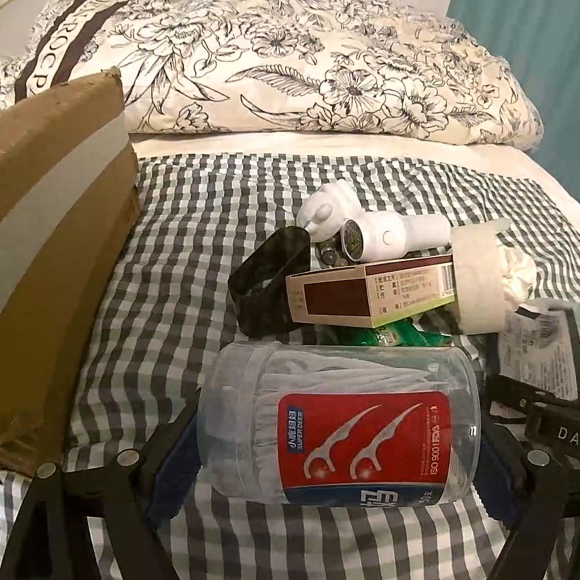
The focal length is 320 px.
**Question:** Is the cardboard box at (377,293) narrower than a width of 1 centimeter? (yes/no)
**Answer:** no

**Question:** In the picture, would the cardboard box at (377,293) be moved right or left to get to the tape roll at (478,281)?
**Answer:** right

